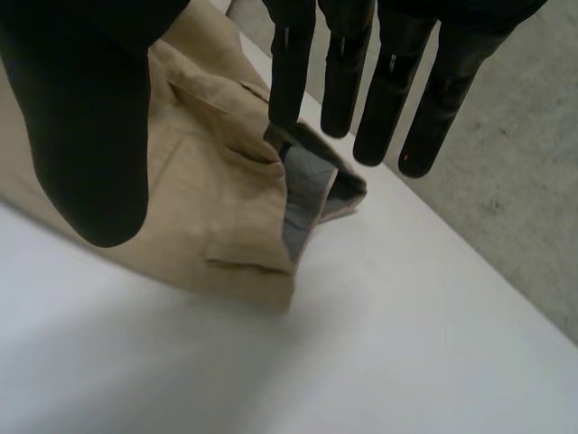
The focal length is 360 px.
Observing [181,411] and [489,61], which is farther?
[489,61]

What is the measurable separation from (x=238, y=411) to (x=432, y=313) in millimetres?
240

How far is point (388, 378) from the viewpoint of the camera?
24.2cm

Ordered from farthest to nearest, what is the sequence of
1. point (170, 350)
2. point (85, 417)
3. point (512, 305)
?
point (512, 305)
point (170, 350)
point (85, 417)

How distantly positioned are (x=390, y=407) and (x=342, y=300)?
0.083 m

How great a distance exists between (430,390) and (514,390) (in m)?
0.128

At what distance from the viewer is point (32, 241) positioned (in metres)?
0.178

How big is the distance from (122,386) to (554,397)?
1.353 feet

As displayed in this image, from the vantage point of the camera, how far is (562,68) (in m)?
0.511

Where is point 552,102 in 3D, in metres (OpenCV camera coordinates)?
(0.394, -0.165, 0.521)

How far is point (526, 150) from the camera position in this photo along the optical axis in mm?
545

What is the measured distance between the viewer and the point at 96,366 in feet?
0.498

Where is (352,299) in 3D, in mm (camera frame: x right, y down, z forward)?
(54, 70, 290)

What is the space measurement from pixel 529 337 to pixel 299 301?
36.5 cm

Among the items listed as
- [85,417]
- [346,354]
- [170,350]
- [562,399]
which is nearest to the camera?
[85,417]

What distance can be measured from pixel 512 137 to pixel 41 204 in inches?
24.41

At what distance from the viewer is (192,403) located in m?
0.161

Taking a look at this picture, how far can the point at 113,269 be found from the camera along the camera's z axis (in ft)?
0.625

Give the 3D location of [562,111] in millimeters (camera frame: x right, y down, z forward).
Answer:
(403, -149, 514)

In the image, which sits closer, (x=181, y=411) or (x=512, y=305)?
(x=181, y=411)

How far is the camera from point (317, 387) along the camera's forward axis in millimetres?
206

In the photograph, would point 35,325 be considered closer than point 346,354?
Yes

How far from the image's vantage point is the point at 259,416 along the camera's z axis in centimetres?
17.4
